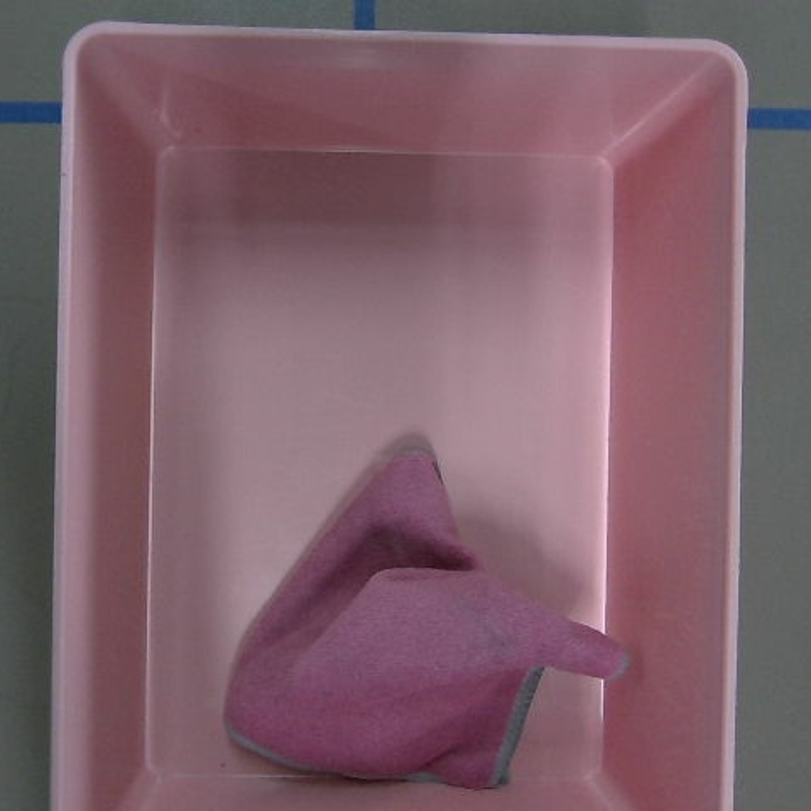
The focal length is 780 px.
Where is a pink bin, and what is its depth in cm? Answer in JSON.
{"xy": [345, 244], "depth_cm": 37.9}
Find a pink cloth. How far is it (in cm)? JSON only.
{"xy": [394, 659], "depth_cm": 32.5}
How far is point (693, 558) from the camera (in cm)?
30.6
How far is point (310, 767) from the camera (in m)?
0.365
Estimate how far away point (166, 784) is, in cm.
37.3
